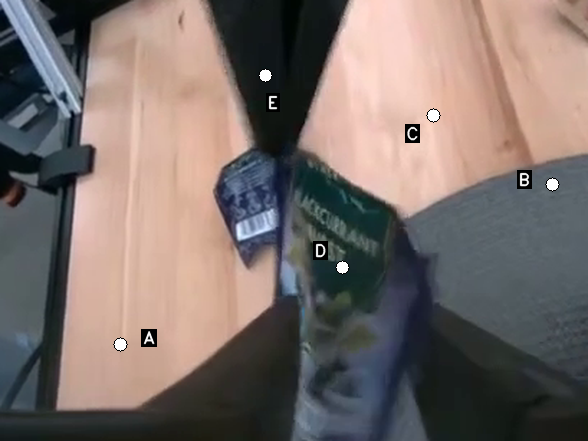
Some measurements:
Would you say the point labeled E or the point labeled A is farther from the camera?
I think the point labeled A.
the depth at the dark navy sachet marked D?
The camera is 4.0 inches from the dark navy sachet marked D.
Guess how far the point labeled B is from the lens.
9.1 inches, roughly.
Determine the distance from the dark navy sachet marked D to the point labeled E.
Estimated: 2.0 inches.
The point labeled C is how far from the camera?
Maybe 10.9 inches.
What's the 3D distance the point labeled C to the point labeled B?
Roughly 3.1 inches in a straight line.
